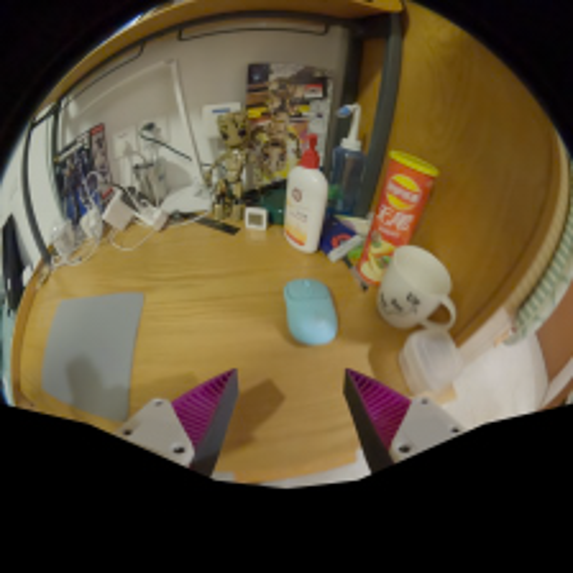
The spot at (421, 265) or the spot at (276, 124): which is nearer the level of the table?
spot at (421, 265)
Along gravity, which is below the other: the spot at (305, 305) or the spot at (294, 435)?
spot at (294, 435)
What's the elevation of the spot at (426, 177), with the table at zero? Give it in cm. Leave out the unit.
20.0
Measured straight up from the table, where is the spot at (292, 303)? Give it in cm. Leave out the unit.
2.4
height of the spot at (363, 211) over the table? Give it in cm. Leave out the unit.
4.0
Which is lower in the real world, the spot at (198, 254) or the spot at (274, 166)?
spot at (198, 254)
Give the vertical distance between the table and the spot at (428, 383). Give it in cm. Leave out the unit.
4.1
